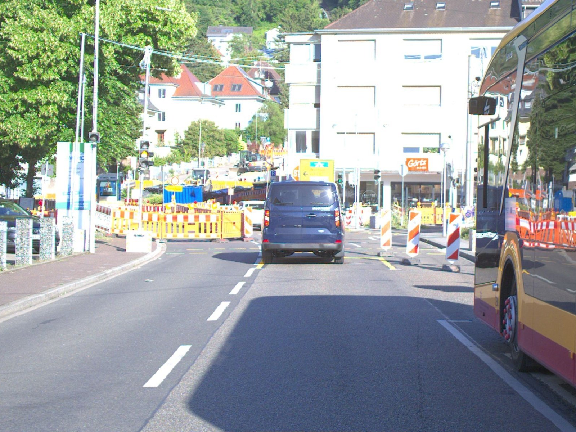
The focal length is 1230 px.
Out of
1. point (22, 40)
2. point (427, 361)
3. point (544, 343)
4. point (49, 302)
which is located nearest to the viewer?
point (544, 343)

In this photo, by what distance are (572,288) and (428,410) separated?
135 centimetres

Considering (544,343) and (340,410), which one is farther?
(544,343)

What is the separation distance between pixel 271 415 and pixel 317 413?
38cm

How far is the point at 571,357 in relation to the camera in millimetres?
8754

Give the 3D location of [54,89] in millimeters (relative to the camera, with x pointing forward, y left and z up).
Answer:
(43891, 8283, 4468)

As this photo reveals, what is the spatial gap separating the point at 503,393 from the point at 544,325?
2.06ft

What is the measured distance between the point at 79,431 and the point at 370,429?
6.35ft

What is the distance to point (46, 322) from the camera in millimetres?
16077

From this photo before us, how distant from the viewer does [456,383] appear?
408 inches

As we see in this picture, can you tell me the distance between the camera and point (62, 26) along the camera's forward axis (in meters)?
43.1

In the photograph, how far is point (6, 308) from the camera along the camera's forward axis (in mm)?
16993

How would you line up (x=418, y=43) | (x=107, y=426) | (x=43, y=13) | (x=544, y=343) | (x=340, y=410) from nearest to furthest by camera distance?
(x=107, y=426) → (x=340, y=410) → (x=544, y=343) → (x=43, y=13) → (x=418, y=43)

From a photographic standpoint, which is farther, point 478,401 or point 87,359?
point 87,359

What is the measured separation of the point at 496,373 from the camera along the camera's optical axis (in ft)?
36.1

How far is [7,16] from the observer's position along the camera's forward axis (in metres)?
43.8

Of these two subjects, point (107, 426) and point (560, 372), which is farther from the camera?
point (560, 372)

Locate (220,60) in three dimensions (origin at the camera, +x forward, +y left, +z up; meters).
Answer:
(34.88, 1.91, 4.36)

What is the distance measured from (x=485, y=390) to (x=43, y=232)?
2294 cm

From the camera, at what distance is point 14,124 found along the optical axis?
1713 inches

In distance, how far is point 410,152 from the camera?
7851 cm

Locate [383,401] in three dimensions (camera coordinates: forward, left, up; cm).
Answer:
(939, -73, -140)

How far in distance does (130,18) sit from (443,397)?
122 feet
